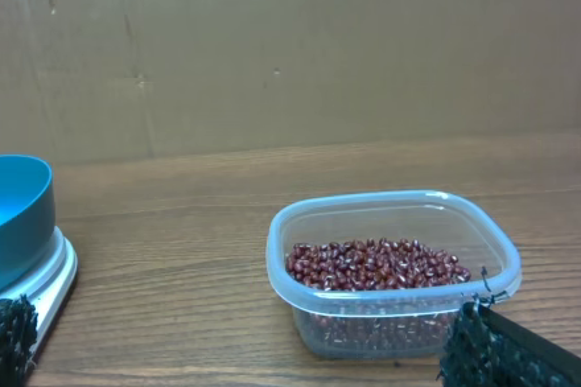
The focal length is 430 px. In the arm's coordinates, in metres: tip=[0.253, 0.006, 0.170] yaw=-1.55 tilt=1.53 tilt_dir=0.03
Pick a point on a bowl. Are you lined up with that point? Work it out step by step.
Bowl: at (379, 324)
Spot straight below the gripper: below the image
Gap right in the image ≈ 0.069 m
Gap up in the image ≈ 0.124 m
Image right, in the arm's axes = (cos(yaw), sin(yaw)) = (cos(-1.55), sin(-1.55)) = (0.021, -1.000)
Image up, in the arm's axes = (-sin(yaw), cos(yaw)) = (1.000, 0.021)
Move = gap right × image right + gap up × image up = 0.069 × (0.021, -1.000) + 0.124 × (1.000, 0.021) = (0.125, -0.066) m
Goal = tip + move = (0.253, 0.006) + (0.125, -0.066) = (0.378, -0.060) m
Length of the move = √(0.125² + (-0.066)²) = 0.141 m
Lined up (within 0.02 m)? 0.141 ≥ 0.02, so no
